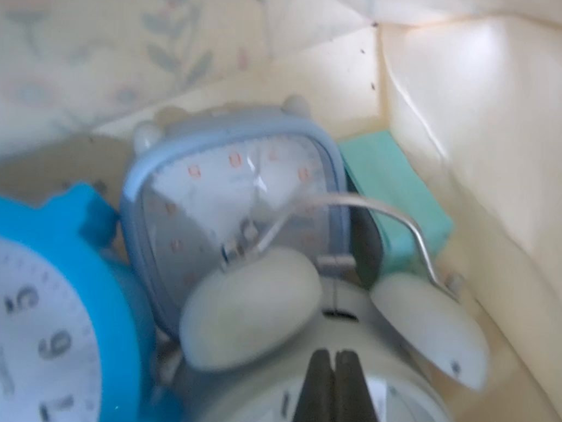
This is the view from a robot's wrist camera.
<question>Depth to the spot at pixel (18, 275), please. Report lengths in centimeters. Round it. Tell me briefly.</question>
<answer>From the viewpoint of this photo, the spot at pixel (18, 275) is 11 cm away.</answer>
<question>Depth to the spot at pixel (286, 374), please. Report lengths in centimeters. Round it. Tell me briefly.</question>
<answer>From the viewpoint of this photo, the spot at pixel (286, 374) is 12 cm away.</answer>
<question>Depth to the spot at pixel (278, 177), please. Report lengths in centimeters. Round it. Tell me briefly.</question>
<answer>From the viewpoint of this photo, the spot at pixel (278, 177) is 15 cm away.</answer>
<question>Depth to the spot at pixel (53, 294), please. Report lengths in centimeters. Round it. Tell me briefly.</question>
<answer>From the viewpoint of this photo, the spot at pixel (53, 294) is 12 cm away.</answer>
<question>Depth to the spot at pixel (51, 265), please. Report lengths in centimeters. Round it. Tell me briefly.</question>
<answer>From the viewpoint of this photo, the spot at pixel (51, 265) is 11 cm away.</answer>
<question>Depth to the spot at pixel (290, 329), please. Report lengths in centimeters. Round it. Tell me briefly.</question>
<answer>From the viewpoint of this photo, the spot at pixel (290, 329) is 12 cm away.</answer>
